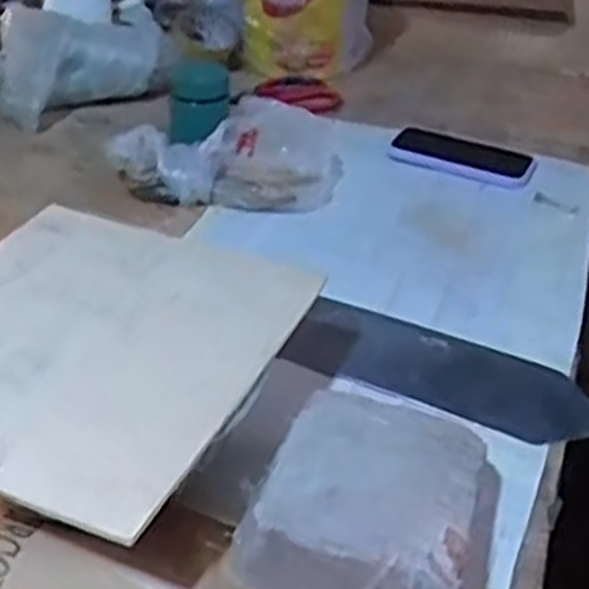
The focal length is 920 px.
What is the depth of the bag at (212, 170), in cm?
93.9
